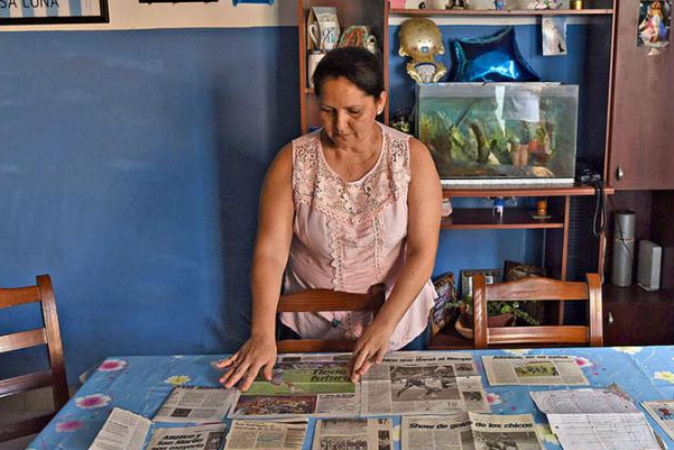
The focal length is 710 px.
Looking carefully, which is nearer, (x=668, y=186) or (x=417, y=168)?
(x=417, y=168)

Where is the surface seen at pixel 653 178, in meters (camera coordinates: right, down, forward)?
(1.25, -0.18, 2.71)

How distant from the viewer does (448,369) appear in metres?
1.67

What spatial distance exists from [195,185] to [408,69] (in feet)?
3.38

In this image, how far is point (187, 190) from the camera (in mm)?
3098

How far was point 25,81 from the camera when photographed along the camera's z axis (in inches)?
119

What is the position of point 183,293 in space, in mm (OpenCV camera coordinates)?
(-663, 296, 3199)

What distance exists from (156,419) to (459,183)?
5.20ft

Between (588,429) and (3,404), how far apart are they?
2.78 meters

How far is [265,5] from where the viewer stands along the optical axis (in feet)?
9.50

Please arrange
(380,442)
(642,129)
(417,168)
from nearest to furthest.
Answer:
(380,442) < (417,168) < (642,129)

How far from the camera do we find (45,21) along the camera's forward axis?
2.97 meters

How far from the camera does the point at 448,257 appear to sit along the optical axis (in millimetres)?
3126

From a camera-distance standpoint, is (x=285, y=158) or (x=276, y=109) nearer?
(x=285, y=158)

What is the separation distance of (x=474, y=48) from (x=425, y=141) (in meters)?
0.46

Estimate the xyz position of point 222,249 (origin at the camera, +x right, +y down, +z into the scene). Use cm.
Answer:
(-49, 10, 314)

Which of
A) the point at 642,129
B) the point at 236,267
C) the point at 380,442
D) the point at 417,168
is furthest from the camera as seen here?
the point at 236,267

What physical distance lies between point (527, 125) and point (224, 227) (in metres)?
1.35

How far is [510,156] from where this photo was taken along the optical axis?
108 inches

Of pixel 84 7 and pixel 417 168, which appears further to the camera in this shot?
pixel 84 7

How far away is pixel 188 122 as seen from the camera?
3.03 metres

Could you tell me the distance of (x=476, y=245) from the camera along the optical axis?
312 centimetres

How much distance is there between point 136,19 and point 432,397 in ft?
6.95
